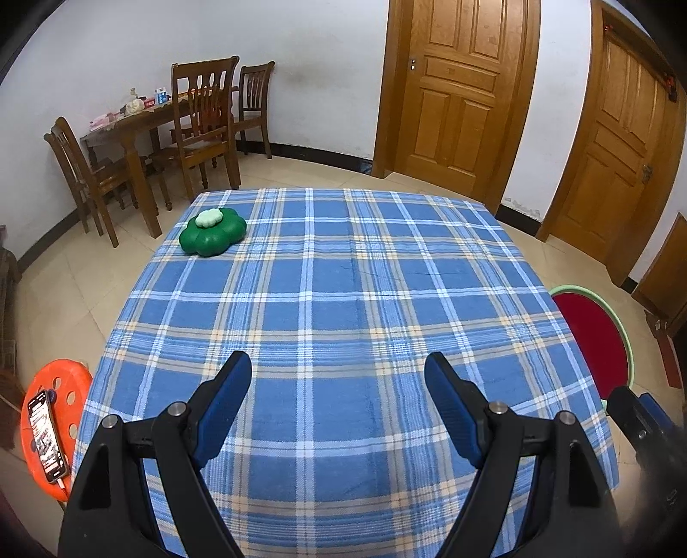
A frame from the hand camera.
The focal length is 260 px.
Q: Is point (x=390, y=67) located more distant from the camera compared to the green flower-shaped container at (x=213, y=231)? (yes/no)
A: Yes
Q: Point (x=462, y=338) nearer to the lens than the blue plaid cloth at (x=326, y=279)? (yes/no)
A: Yes
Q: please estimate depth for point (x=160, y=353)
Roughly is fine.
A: 210 millimeters
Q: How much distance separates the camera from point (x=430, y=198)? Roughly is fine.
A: 463 millimeters
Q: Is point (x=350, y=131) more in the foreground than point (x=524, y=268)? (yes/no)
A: No
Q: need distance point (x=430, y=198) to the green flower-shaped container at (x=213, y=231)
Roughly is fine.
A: 379 millimeters
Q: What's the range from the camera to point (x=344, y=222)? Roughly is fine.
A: 378 millimeters
